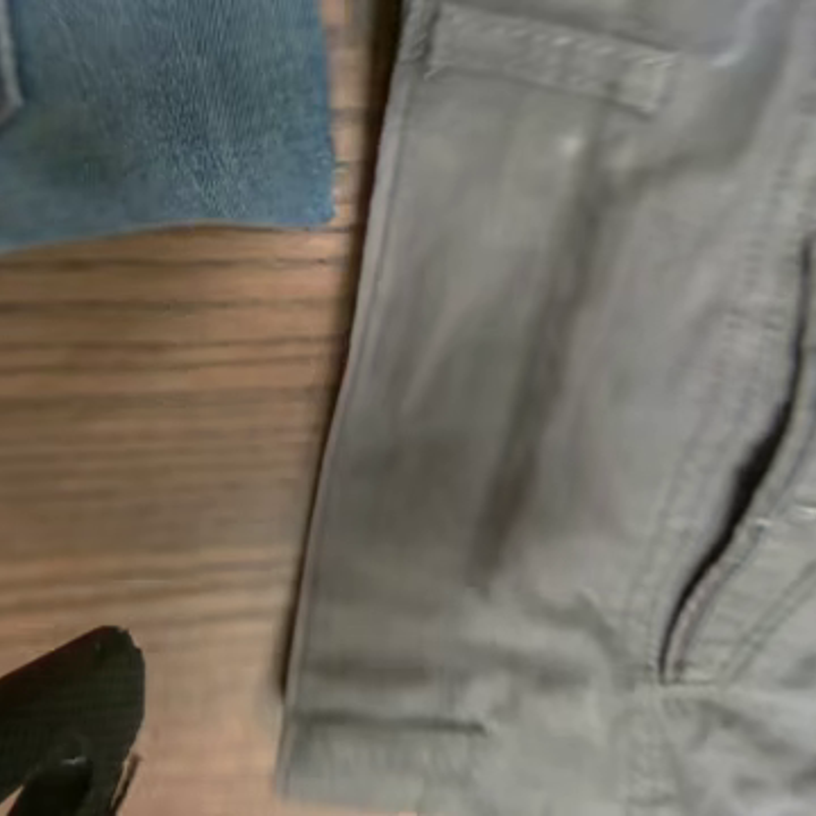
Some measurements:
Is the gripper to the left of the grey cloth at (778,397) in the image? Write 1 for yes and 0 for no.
1
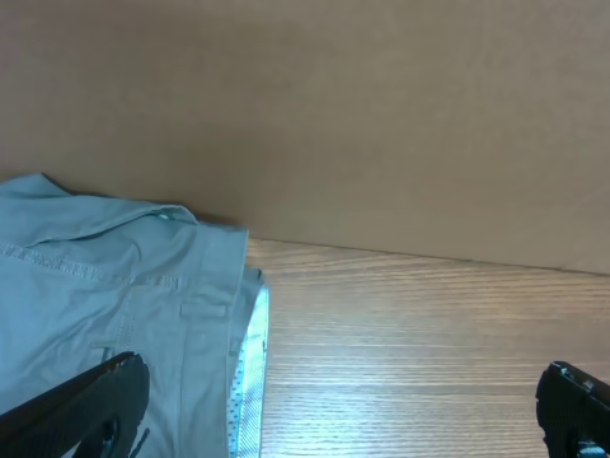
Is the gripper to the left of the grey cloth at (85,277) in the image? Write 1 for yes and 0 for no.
0
